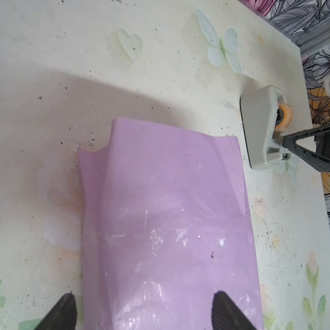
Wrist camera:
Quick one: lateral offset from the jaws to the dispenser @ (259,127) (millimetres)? 183 right
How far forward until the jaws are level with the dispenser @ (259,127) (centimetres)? 28.0
